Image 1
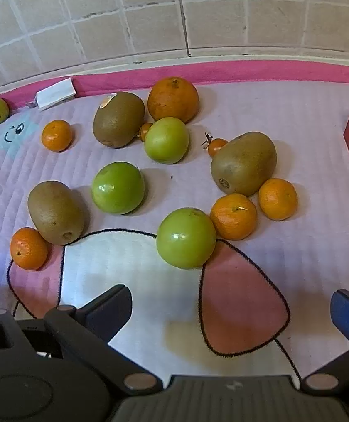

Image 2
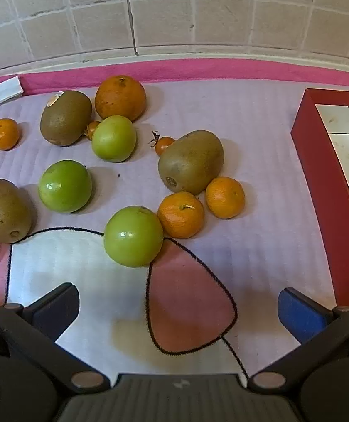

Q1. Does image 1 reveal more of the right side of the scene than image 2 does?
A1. No

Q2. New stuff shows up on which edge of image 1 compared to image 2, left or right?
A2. Left

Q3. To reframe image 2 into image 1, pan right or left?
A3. Left

